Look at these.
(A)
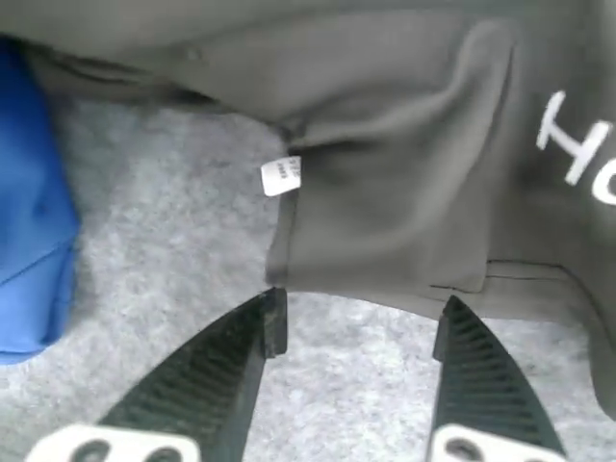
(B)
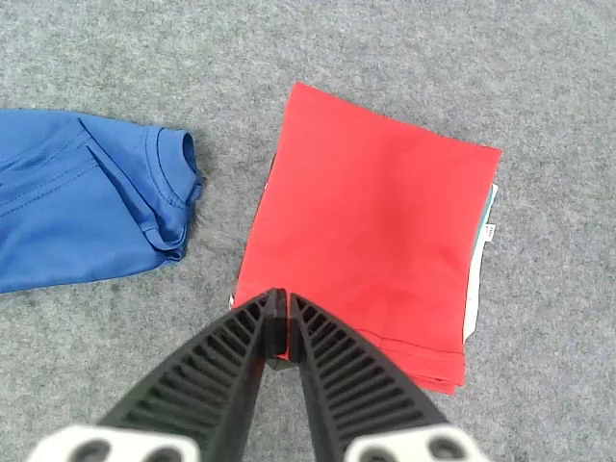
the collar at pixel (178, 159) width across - 3.0 cm
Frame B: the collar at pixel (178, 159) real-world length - 5.4 cm
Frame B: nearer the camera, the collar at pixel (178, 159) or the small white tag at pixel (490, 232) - the collar
